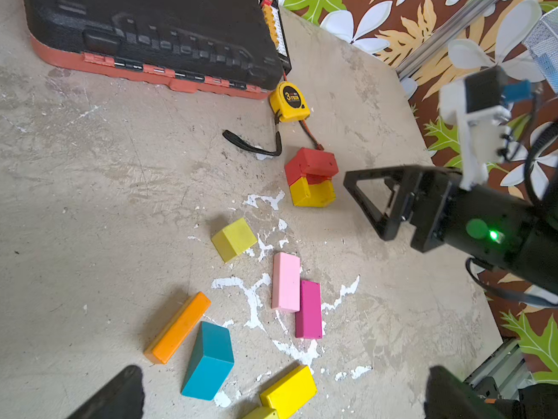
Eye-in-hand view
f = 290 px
<question>If you counted objects on each side of the photo's vertical midline, which side's count, right or left, would include the black tool case at (151,17)?</question>
<answer>left</answer>
<question>Is the arm less likely to bump nearby things while moving the whole tower than while moving the lime-yellow cube at (233,238)?</question>
<answer>no</answer>
<question>Using the usual image convention with the origin at the top-left corner, which has a greater row index: the magenta bar at (308,309) or the whole tower?</question>
<answer>the magenta bar</answer>
<question>Suppose the length of the lime-yellow cube at (233,238) minus the length of the whole tower came out below zero. Must something have gone wrong?</question>
<answer>no</answer>
<question>With x set to the orange bar at (178,327)'s center column, would img[:, x:] contain the whole tower's center?</question>
<answer>yes</answer>
